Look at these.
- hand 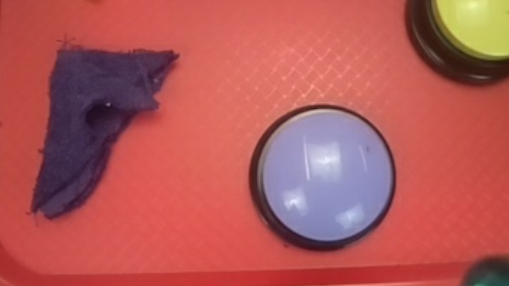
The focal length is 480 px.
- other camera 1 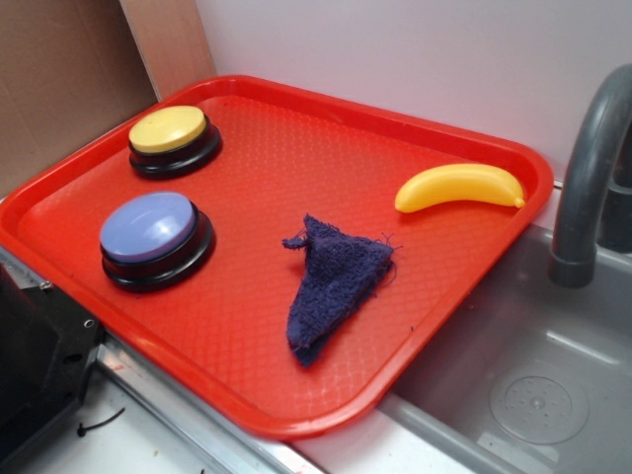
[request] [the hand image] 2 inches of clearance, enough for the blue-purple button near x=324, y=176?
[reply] no
